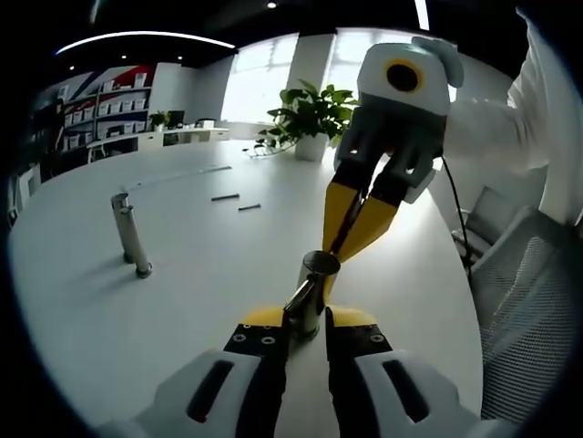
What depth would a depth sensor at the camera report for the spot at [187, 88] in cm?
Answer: 370.3 cm.
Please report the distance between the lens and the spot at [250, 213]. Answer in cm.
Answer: 26.6 cm.
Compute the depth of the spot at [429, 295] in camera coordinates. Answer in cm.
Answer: 17.3 cm.
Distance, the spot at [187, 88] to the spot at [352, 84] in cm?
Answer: 469.4 cm.
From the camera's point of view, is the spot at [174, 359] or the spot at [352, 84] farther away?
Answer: The spot at [352, 84].
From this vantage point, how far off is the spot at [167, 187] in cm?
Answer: 29.6 cm.
